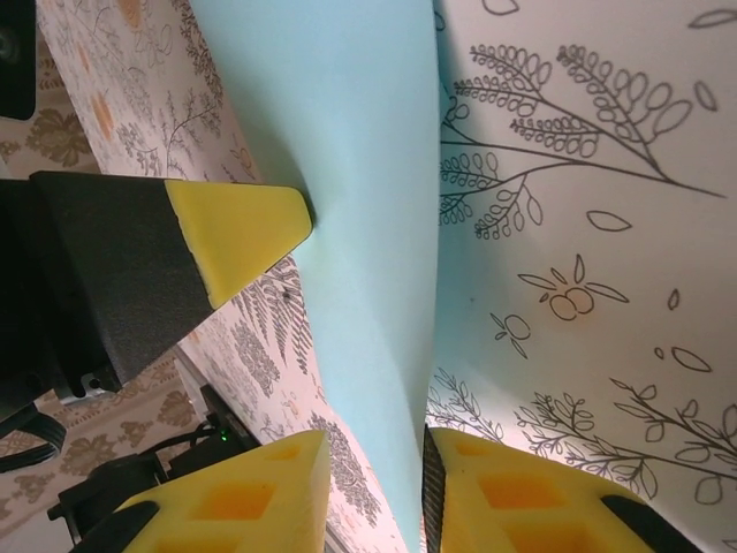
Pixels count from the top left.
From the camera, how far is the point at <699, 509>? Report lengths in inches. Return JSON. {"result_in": 2.9}
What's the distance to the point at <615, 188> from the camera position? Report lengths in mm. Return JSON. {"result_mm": 65}
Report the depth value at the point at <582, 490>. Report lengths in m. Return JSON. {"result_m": 0.064}
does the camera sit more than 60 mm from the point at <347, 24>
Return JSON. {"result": true}
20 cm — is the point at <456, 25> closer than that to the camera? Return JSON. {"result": true}
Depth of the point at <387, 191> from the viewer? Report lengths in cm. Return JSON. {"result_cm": 10.3}
